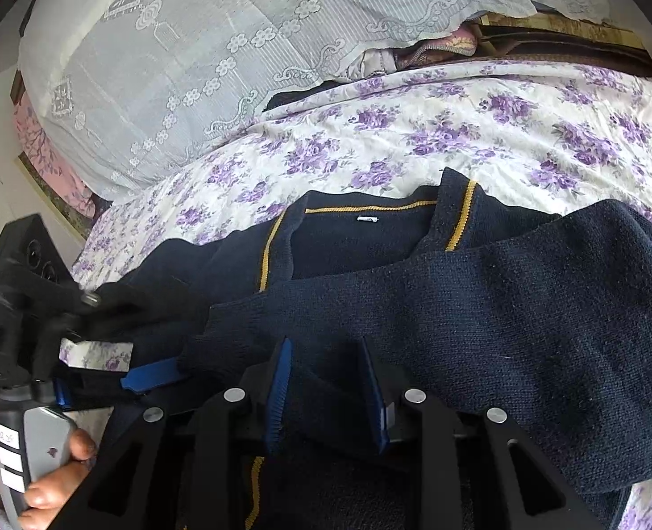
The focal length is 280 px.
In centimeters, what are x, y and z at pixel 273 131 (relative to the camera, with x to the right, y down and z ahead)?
(-8.5, -21.6, 39.9)

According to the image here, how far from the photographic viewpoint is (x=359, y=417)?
0.322 feet

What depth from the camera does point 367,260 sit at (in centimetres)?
17.1

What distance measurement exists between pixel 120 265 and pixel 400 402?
50.1 cm

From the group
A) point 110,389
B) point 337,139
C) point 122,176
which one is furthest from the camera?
point 122,176

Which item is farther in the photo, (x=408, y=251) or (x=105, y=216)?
(x=105, y=216)

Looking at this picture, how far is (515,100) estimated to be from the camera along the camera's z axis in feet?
0.615

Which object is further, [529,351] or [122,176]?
[122,176]

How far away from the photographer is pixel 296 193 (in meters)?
0.282

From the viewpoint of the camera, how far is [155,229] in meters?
0.393

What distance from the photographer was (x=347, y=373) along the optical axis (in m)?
0.113

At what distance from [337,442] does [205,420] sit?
2.15 inches

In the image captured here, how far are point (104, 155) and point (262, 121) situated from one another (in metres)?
0.664

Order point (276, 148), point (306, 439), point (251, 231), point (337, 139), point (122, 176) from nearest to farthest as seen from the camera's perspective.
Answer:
1. point (306, 439)
2. point (251, 231)
3. point (337, 139)
4. point (276, 148)
5. point (122, 176)

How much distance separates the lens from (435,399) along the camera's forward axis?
72 millimetres

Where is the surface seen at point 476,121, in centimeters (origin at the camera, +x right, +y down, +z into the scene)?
(14.6, -14.1, 21.1)

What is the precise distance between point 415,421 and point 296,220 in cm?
18.2

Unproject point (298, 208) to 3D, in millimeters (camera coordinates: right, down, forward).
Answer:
(-23, -49, 231)

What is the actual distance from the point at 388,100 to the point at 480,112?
4.60 inches

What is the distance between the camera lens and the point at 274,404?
0.253ft

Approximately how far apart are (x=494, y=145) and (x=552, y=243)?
138 millimetres

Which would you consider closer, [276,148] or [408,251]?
[408,251]

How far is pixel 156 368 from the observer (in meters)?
0.152
